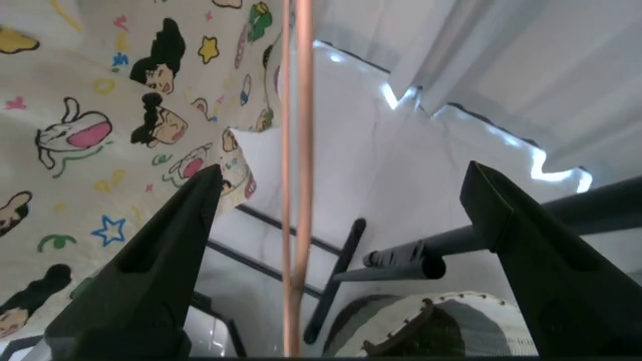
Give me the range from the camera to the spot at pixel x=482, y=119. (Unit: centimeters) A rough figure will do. 119
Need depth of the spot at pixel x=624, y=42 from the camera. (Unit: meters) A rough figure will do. 0.75
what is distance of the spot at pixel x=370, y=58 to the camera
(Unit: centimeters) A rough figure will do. 120
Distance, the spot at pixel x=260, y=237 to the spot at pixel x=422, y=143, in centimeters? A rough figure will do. 65
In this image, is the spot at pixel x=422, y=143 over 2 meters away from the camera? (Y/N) N
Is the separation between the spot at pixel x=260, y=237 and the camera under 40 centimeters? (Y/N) N
